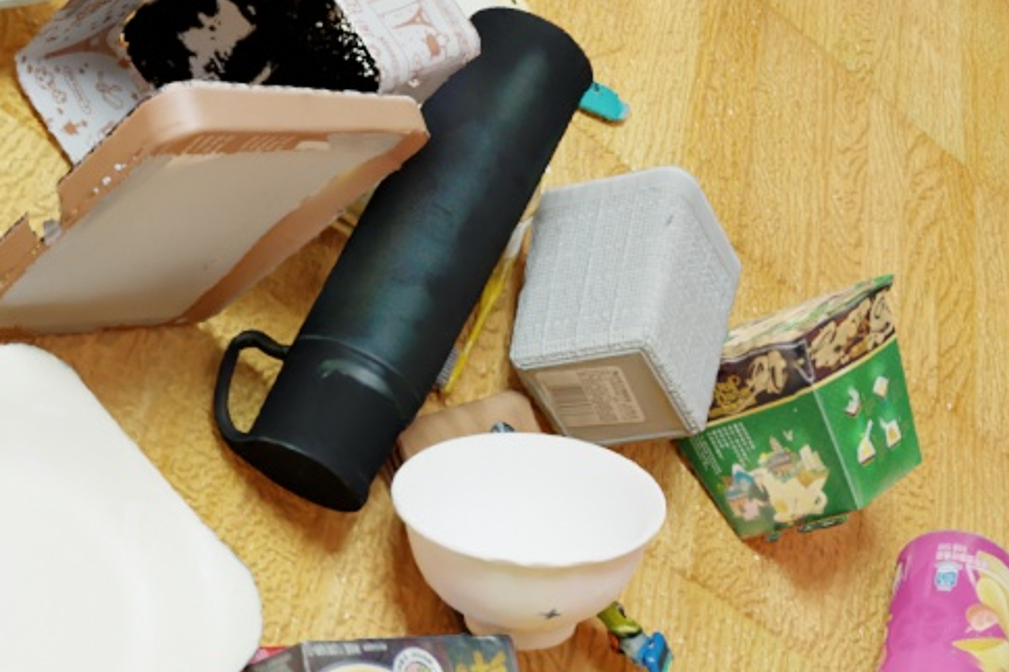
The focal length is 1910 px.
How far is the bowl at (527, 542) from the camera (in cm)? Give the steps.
Opposite edges: (392, 504), (666, 504)
True size parallel to the image plane: about 12.0 cm
Apparent size = 666 - 392 = 274 px
Distance = focal length * true size / apparent size = 1910 * 12.0 / 274 = 83.6 cm
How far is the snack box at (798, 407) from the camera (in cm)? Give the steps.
Opposite edges: (676, 449), (904, 368)
True size parallel to the image plane: about 13.0 cm
Apparent size = sqrt((904 - 676)^2 + (449 - 368)^2) = 242 px
Distance = focal length * true size / apparent size = 1910 * 13.0 / 242 = 102.6 cm
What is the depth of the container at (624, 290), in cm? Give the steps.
Opposite edges: (626, 172), (626, 443)
True size parallel to the image plane: about 13.7 cm
Apparent size = 443 - 172 = 271 px
Distance = focal length * true size / apparent size = 1910 * 13.7 / 271 = 96.6 cm
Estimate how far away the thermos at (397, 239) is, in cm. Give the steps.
Opposite edges: (540, 16), (266, 476)
True size parallel to the image plane: about 24.4 cm
Apparent size = sqrt((540 - 266)^2 + (476 - 16)^2) = 535 px
Distance = focal length * true size / apparent size = 1910 * 24.4 / 535 = 87.1 cm
